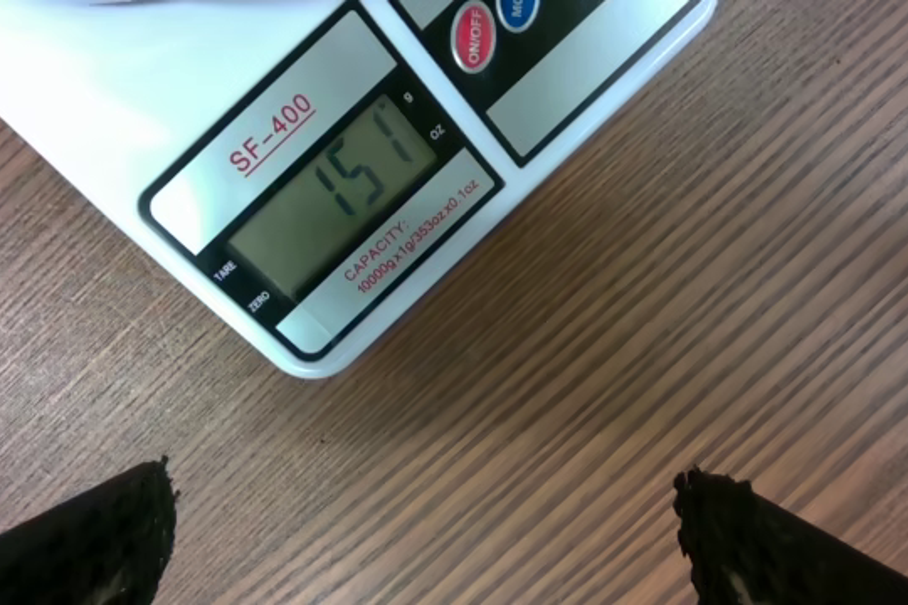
To set a cup down as far from the scale at <306, 140> as possible, which side of the image should it go on, left or right?
Right
If you had to point to where the display isn't, would you point right or left of centre?
Right
Would rotating the camera to the left push the display further from the centre of view?
No
